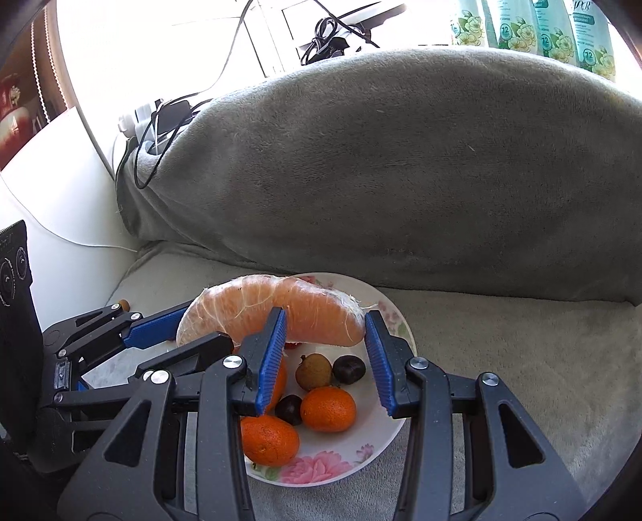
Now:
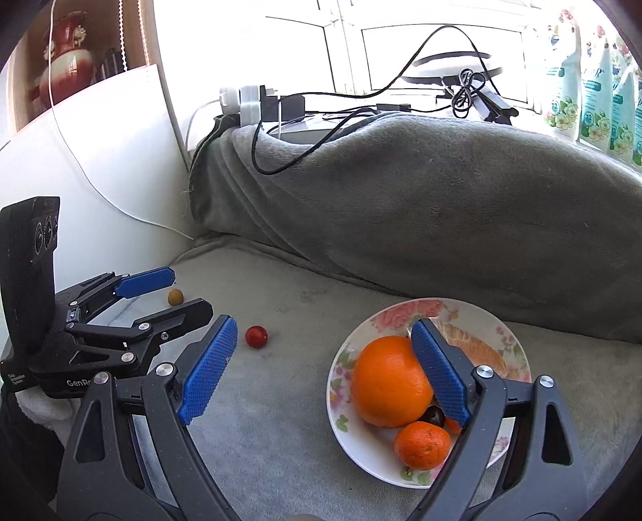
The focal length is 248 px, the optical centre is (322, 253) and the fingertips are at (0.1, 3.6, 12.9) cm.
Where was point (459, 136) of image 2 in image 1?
[258, 97]
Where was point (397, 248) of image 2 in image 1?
[256, 228]
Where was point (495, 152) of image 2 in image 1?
[298, 97]
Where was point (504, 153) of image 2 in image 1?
[308, 94]
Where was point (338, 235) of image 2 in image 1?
[217, 224]
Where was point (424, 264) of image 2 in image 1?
[288, 239]
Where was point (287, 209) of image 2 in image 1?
[178, 211]
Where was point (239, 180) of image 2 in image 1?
[144, 194]
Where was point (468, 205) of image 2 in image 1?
[287, 167]
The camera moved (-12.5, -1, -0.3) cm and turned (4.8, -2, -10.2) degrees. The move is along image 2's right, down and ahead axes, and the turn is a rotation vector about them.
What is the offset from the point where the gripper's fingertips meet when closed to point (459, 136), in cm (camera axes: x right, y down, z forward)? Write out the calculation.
Match in image 1: (258, 97)
Lens distortion: too large to triangulate
Depth ≈ 15.3 cm
Right of the camera ≈ 10.5 cm
Down from the camera ≈ -8.9 cm
Offset = (right, down, depth) − fingertips = (10.5, -8.9, 15.3) − (0.1, 3.6, 12.9) = (10.4, -12.5, 2.4) cm
Would closing now pinch that exact spot? no
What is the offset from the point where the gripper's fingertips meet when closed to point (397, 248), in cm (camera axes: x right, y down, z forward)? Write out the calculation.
Match in image 1: (256, 228)
Lens distortion: small
Without the rotation = (256, 228) rotated by (-4.8, 2, 10.2) degrees = (269, 239)
Shift in x = 269 − 397 = -128 px
Pixels from centre = 269 − 322 = -53 px
Depth = (focal length × move right − pixels from centre × move ahead) ÷ shift = (248 × (-12.5) − (-53) × (-0.3)) ÷ (-128) = (-3100 − 15.9) ÷ (-128) = -3115.9 ÷ (-128) = 24.3 cm
Right of the camera ≈ 7.7 cm
Down from the camera ≈ -0.5 cm
Offset = (right, down, depth) − fingertips = (7.7, -0.5, 24.3) − (0.1, 3.6, 12.9) = (7.6, -4.1, 11.4) cm
Would closing now pinch that exact spot? no
